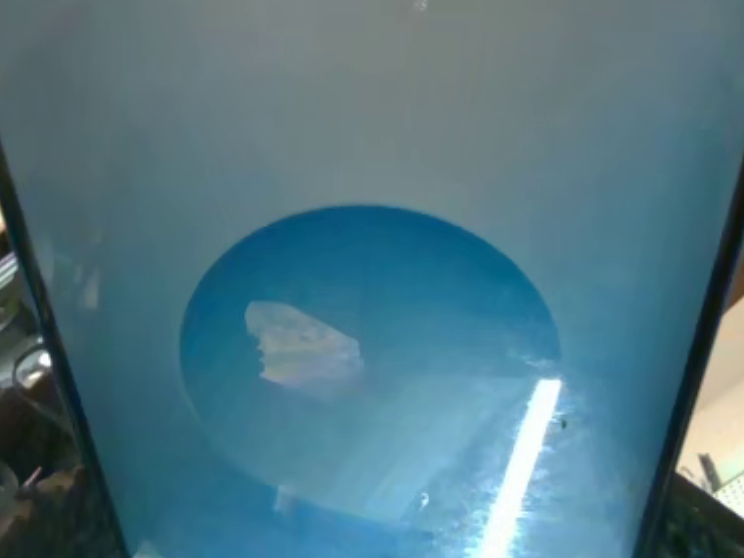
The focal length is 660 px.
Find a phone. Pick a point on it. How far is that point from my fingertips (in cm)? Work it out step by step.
Where the fingertips would meet: pixel (391, 500), depth ≈ 9.5 cm
Phone: pixel (377, 134), depth ≈ 6.3 cm
Ahead = object depth - fingertip depth = 6.3 - 9.5 = -3.2 cm
Right of the fingertips ≈ -0.1 cm
Down from the fingertips ≈ -4.6 cm
Total distance = √(ahead² + right² + down²) = √((-3.2)² + (-0.1)² + (-4.6)²) = 5.6 cm
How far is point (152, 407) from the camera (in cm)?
7.9
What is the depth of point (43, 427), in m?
0.50
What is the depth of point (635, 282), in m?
0.07
